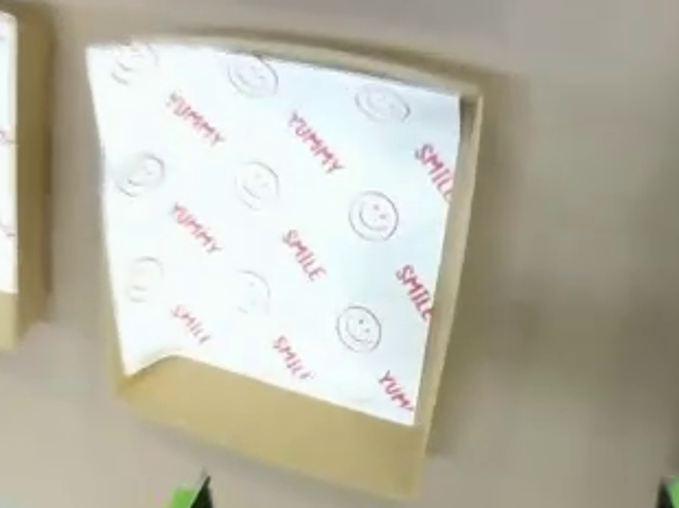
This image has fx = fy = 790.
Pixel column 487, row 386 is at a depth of 276mm.
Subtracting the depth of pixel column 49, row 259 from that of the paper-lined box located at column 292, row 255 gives -48mm.
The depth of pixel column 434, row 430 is 289mm.
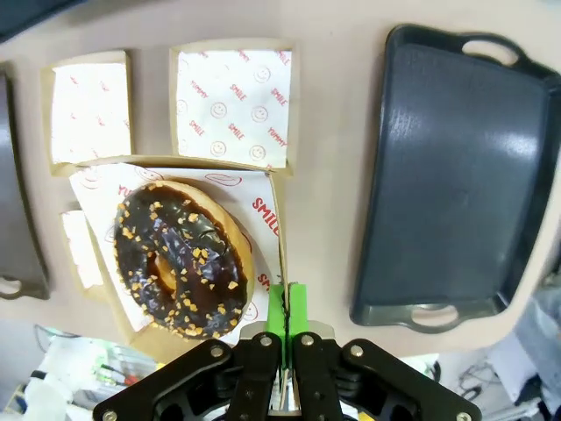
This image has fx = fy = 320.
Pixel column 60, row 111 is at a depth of 328mm.
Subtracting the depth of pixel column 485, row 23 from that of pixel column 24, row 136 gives 59mm.
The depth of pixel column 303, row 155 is 356mm.
